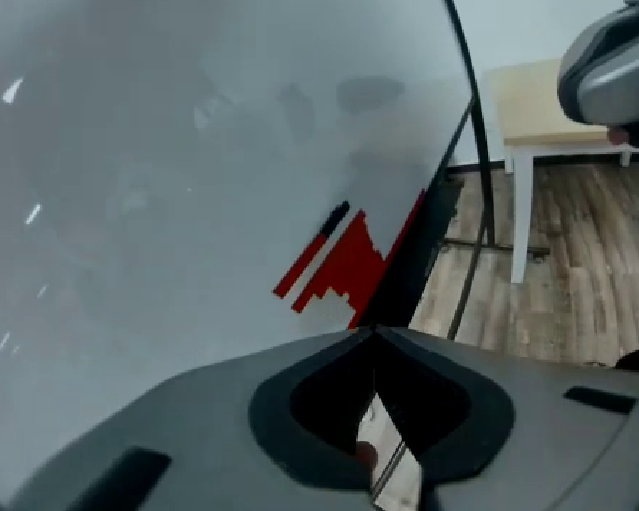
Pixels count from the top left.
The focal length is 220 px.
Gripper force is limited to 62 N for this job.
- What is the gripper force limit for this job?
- 62 N
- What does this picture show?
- A close-up view past a grey and black gripper shows a shiny pale grey surface with jagged red markings near its dark edge.
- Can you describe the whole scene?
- A glossy pale grey surface with smudges and red, stepped markings fills most of the left side. On the right are a wood-look floor, a light-topped table with white legs and a dark stand, with part of another grey and black device at the top corner. A grey and black gripper spans the bottom of the view.
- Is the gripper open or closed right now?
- The gripper looks closed, with its tips together.
- Can you tell how far the spot at column 267, row 210 is from the camera?
- Its depth is about 5.5 inches.
- Give me the direct distance from the red stepped block near column 356, row 270 to the spot at column 463, row 205.
- Roughly 50.3 inches in a straight line.
- Let me check the distance from the spot near column 313, row 250 to the spot at column 308, row 302.
- Roughly 1.6 inches in a straight line.
- The spot at column 463, row 205 or the spot near column 313, row 250, farther from camera?
- The spot at column 463, row 205, by depth.
